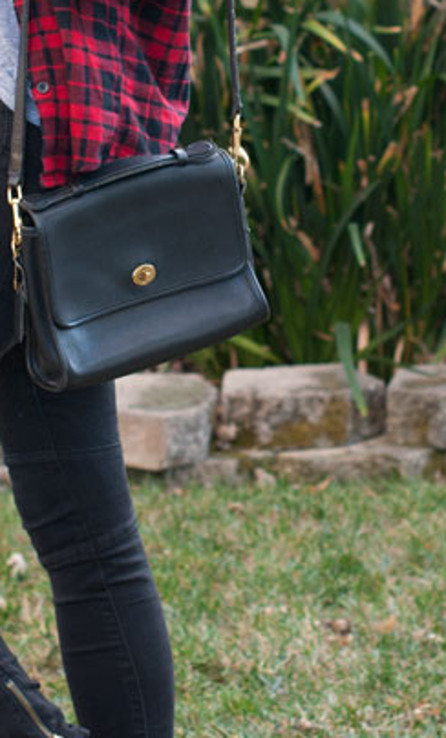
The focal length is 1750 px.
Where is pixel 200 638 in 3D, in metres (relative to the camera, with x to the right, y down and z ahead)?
(-0.04, 0.48, 3.23)

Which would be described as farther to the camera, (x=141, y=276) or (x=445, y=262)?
(x=445, y=262)

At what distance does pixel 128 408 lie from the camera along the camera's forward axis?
4.13 meters

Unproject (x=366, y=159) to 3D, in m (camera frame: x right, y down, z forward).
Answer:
(0.35, -0.51, 4.30)

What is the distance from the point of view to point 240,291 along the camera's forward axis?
6.69 ft

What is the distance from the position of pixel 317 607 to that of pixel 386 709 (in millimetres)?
455

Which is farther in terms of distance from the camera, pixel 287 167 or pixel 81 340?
pixel 287 167

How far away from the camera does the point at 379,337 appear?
14.5 feet

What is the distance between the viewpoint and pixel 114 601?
83.1 inches

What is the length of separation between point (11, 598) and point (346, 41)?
1.67 m

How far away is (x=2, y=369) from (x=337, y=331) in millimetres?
2295

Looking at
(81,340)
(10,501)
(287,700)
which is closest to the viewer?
(81,340)

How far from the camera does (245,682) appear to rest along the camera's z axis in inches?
121

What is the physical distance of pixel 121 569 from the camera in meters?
2.11

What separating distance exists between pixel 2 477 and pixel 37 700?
2200 mm

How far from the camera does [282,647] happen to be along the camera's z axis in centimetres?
321

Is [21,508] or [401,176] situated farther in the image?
[401,176]

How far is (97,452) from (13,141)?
410mm

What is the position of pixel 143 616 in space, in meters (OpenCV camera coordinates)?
(-0.10, 0.29, 2.13)

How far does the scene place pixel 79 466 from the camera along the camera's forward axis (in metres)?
2.07

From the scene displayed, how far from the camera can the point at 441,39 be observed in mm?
4418

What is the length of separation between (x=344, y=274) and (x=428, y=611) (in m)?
1.20

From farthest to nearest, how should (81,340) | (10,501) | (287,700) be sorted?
(10,501), (287,700), (81,340)
